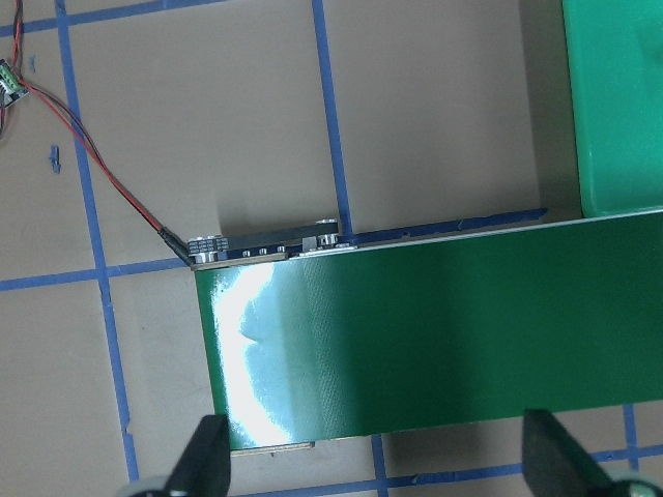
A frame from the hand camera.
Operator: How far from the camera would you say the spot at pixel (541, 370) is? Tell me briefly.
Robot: 38.4 cm, roughly.
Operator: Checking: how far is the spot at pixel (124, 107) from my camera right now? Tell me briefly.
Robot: Around 45.4 cm.
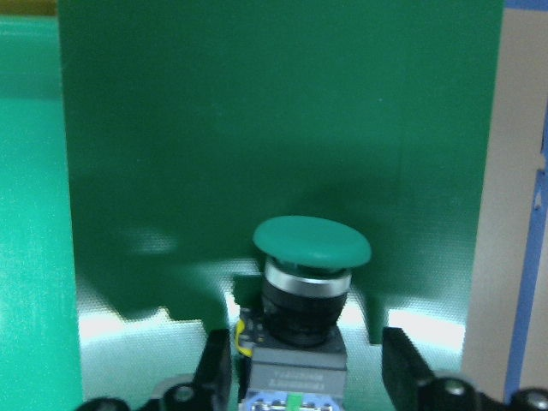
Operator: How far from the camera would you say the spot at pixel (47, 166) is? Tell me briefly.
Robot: 20.1 cm, roughly.
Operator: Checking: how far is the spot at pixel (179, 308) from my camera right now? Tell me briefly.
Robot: Around 14.9 cm.
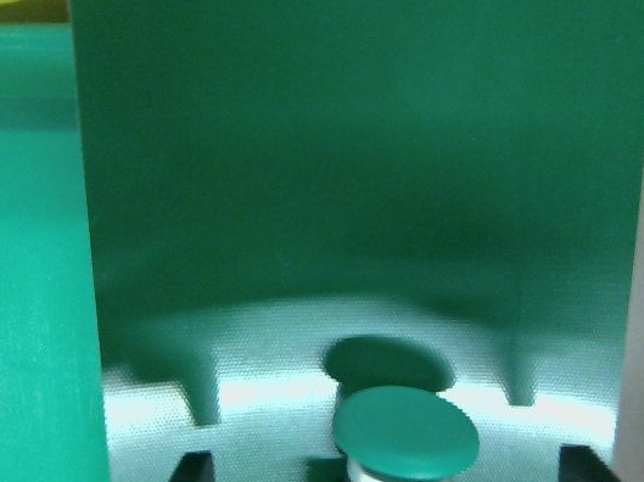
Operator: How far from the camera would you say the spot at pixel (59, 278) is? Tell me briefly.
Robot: 22.2 cm, roughly.
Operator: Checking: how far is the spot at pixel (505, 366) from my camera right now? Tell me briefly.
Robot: Around 15.9 cm.
